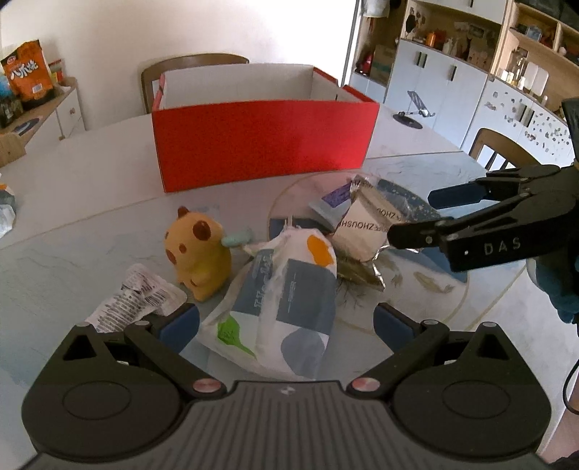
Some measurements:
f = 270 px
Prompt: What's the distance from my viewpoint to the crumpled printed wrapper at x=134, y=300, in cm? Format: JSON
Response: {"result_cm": 18.7}

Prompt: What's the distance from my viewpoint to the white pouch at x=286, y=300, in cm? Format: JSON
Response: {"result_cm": 16.9}

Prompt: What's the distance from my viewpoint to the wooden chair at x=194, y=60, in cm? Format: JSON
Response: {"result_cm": 87.6}

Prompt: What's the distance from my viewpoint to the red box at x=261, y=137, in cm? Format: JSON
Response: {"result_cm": 29.3}

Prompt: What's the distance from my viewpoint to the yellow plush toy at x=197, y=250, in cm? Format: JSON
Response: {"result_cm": 17.4}

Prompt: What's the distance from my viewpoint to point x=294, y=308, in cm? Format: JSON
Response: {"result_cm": 16.8}

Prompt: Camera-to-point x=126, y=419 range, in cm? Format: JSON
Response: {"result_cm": 4.1}

